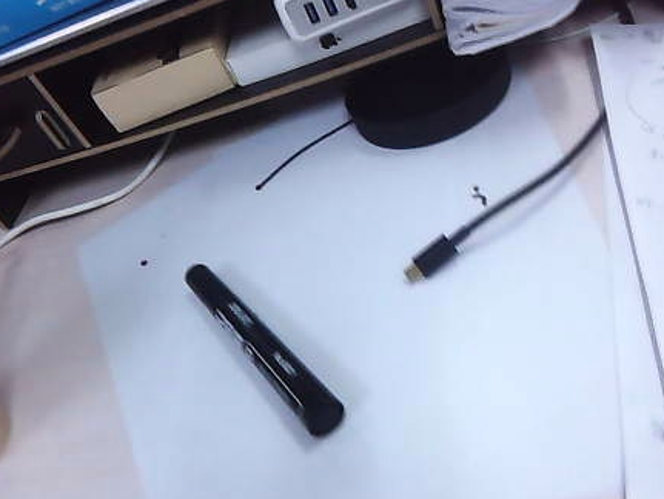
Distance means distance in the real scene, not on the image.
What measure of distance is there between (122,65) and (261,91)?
95 mm

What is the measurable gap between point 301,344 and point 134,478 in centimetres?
9.7

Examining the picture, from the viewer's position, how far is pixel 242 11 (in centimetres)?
46.6

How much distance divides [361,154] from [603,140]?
0.137 m

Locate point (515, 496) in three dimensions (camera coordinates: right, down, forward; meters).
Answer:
(0.064, 0.087, 0.248)

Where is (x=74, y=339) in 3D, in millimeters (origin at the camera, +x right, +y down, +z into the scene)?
(-149, 52, 404)

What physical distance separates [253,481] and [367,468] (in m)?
0.050

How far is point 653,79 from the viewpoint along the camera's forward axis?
368 mm

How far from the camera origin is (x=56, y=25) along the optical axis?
425 millimetres

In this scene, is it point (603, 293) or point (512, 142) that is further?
point (512, 142)

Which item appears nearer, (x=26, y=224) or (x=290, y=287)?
(x=290, y=287)

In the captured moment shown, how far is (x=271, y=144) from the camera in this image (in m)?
0.473

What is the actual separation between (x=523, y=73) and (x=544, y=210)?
0.120m

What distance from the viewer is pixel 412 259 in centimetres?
33.4

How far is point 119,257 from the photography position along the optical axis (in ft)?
1.462

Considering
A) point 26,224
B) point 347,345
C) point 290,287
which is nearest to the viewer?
point 347,345

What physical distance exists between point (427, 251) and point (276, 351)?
8.5 cm

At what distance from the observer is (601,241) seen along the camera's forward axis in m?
0.310

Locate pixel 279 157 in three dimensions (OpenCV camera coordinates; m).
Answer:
(-0.034, -0.060, 0.457)

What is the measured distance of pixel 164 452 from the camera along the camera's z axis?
320 millimetres

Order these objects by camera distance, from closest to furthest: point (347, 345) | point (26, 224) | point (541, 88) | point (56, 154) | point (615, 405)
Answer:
point (615, 405) → point (347, 345) → point (541, 88) → point (56, 154) → point (26, 224)

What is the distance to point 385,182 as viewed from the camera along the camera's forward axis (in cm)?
39.6
